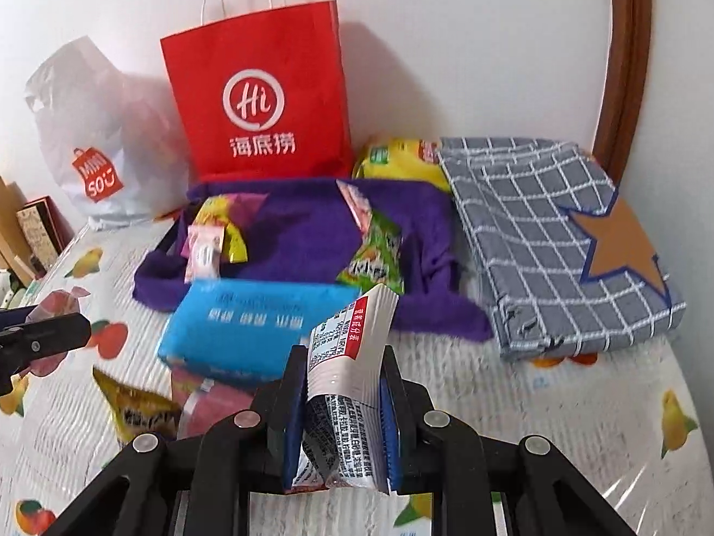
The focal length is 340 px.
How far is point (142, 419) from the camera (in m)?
0.190
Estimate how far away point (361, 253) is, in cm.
32.9
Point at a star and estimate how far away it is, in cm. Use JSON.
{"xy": [620, 247], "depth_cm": 29.7}
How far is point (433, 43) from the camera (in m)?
0.397
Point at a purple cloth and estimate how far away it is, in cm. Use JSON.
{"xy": [302, 237], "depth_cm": 40.4}
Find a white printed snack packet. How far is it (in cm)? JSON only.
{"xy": [342, 443], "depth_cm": 8.3}
